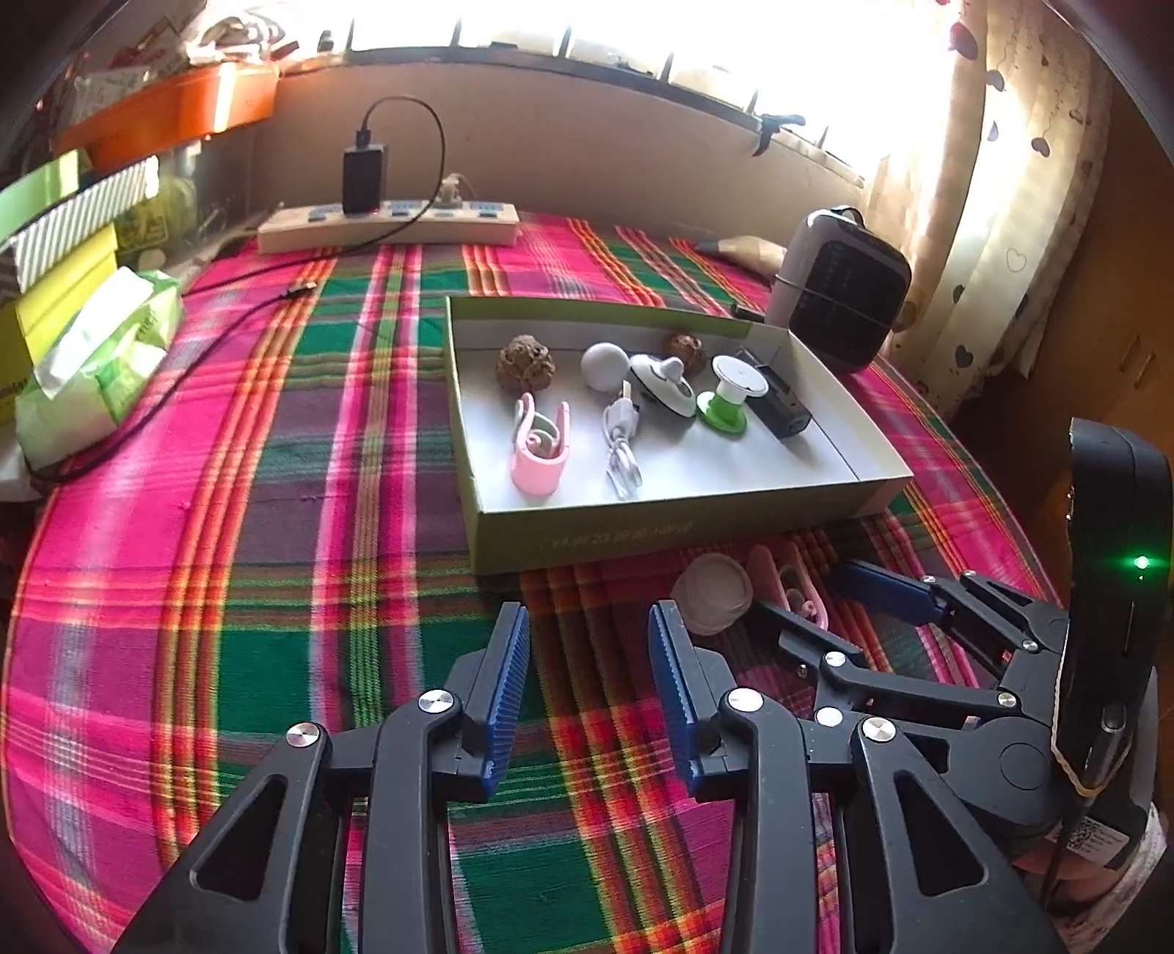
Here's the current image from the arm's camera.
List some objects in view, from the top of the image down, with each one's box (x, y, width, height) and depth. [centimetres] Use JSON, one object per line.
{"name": "black power adapter", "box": [342, 133, 44, 81], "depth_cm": 28.9}
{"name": "white power strip", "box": [258, 200, 261, 53], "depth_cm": 28.8}
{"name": "shallow cardboard box", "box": [445, 297, 466, 277], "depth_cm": 21.3}
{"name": "white ball", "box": [580, 342, 49, 51], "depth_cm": 22.6}
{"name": "black power adapter", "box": [737, 348, 75, 92], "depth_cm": 24.9}
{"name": "white oval gadget", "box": [630, 354, 67, 64], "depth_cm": 22.4}
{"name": "white oval gadget", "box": [712, 355, 56, 49], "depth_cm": 22.5}
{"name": "green and white knob", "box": [697, 355, 71, 79], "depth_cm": 24.2}
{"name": "pink plastic clip", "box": [510, 393, 59, 102], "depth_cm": 18.9}
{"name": "white oval gadget", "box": [671, 553, 82, 83], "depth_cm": 15.5}

